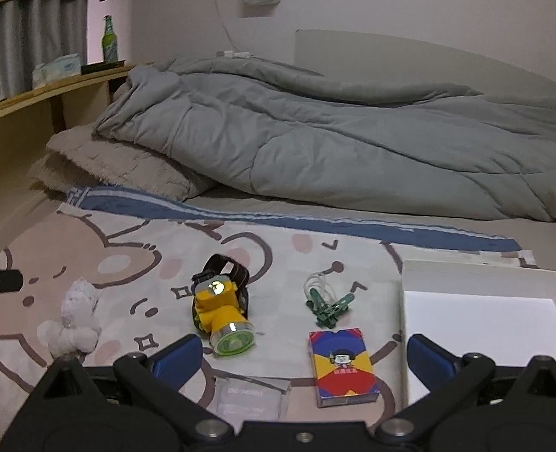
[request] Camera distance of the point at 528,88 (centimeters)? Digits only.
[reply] 83.6
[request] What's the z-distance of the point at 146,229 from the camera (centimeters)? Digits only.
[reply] 54.9
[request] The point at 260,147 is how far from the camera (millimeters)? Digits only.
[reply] 671
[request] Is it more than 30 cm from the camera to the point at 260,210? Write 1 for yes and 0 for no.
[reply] 1
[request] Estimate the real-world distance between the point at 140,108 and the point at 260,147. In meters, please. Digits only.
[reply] 0.285
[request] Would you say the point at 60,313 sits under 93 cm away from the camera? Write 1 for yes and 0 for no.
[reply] 1
